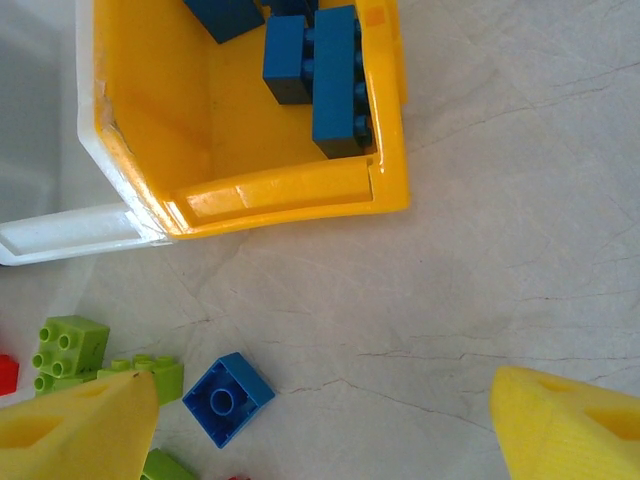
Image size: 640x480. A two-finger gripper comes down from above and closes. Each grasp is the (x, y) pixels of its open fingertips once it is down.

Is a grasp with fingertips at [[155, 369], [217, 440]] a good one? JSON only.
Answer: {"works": false, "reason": "slips"}

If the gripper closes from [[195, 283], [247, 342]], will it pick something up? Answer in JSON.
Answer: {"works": false, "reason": "finger_hits_object"}

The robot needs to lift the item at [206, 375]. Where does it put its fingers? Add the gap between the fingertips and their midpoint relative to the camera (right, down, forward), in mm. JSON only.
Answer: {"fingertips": [[207, 355], [271, 433]], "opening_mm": 54, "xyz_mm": [-41, 81, 209]}

